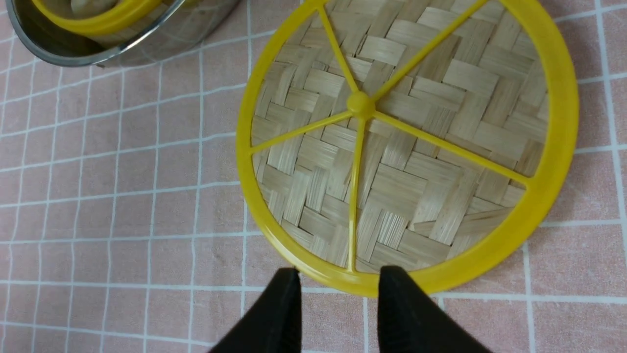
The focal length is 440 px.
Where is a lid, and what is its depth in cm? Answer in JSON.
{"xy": [408, 134], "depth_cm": 26.0}
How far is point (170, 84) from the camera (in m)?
0.404
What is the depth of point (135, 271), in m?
0.390
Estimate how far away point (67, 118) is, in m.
0.470
